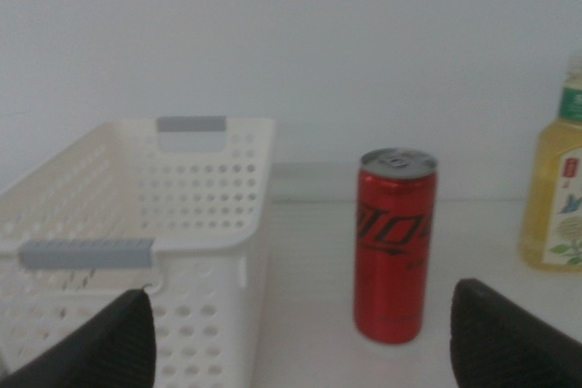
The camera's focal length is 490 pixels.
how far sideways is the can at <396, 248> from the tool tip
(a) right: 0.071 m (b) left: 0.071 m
a
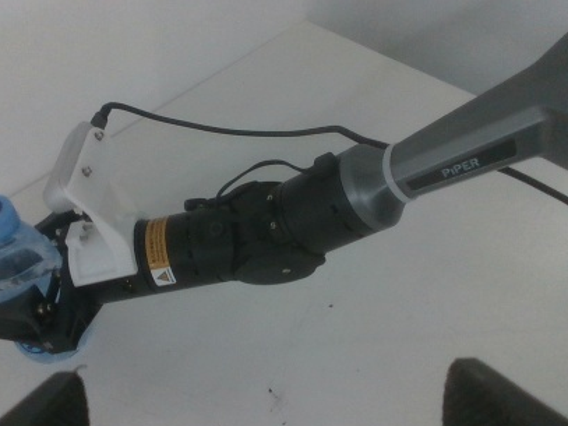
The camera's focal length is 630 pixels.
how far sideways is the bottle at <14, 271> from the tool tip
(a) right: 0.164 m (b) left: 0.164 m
b
